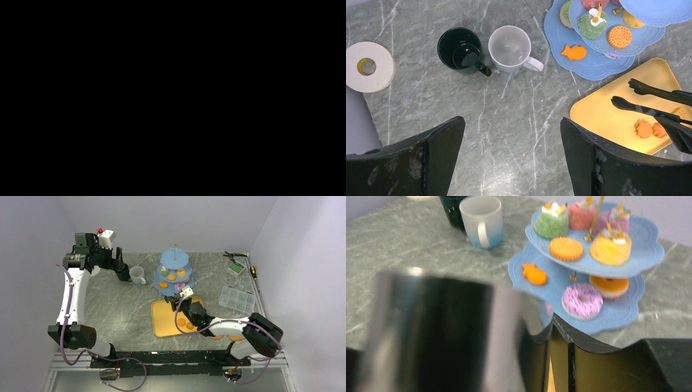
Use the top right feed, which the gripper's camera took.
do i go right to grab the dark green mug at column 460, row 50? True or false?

false

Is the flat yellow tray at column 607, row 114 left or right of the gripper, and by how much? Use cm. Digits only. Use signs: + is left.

-24.0

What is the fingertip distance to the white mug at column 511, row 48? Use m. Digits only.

0.331

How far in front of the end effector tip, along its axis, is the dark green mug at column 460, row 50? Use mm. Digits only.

286

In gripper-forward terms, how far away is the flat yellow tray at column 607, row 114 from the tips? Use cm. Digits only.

18.5

